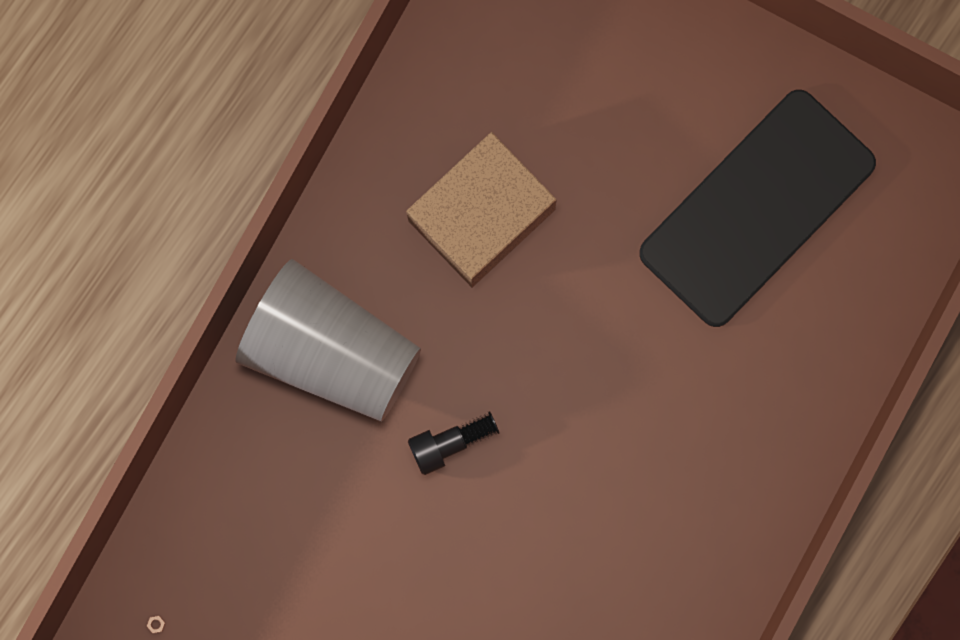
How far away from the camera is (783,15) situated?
63.34 inches

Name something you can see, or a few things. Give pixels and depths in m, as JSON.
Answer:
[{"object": "box", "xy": [481, 209], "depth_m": 1.561}, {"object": "bolt", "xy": [448, 442], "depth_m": 1.564}]

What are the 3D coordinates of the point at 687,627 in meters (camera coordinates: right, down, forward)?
(0.128, 0.190, 1.569)

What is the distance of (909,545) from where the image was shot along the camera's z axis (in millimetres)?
1577

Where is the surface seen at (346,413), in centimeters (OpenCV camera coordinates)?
(-8.3, 5.8, 158.7)

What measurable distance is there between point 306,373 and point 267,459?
3.15 inches

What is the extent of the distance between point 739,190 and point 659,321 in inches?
3.80

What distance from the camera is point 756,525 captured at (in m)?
1.576

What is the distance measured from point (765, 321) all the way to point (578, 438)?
13.9 centimetres

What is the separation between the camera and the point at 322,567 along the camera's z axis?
5.166ft

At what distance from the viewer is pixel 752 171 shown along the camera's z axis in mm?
1596

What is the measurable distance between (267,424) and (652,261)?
0.261 meters

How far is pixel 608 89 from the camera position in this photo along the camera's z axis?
1.611m

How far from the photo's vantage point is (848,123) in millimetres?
1607

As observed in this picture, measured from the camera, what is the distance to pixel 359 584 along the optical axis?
157.3cm
